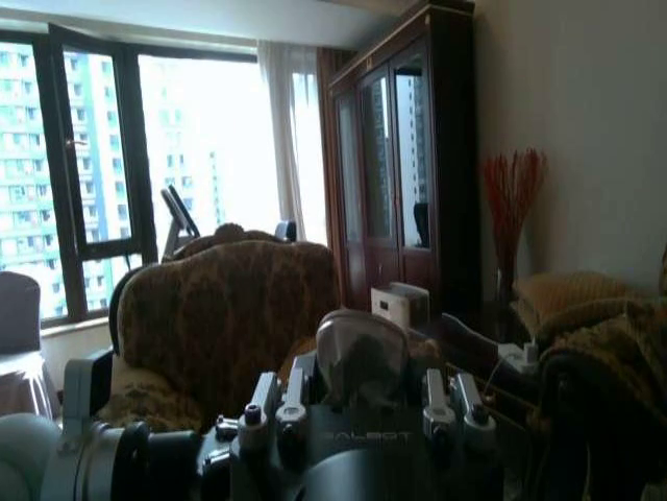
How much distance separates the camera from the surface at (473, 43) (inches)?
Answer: It's about 97.4 in away.
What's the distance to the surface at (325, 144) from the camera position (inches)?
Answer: Roughly 143.8 in.
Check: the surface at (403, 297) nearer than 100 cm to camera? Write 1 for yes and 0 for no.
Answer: 0
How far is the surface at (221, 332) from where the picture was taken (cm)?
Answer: 149.1 cm from the camera.
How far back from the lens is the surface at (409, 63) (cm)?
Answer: 247.8 cm from the camera.
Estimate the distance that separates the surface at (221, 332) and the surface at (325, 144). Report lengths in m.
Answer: Estimated: 2.477 m.
